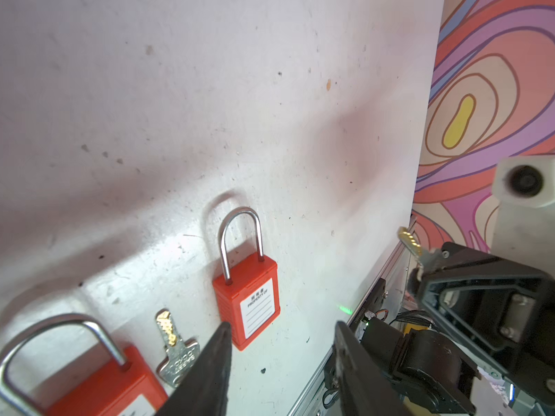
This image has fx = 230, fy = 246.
The depth of the spot at pixel [391, 262] minus the depth of the spot at pixel [30, 263] comes out to 15.5 inches.
The spot at pixel [550, 239] sits 6.1 inches from the camera.
The depth at the spot at pixel [331, 252] is 10.3 inches.
The spot at pixel [396, 187] sits 14.9 inches from the camera.
The camera sees the spot at pixel [521, 260] at a depth of 6.8 inches.
The photo places the spot at pixel [34, 224] at a depth of 3.2 inches.
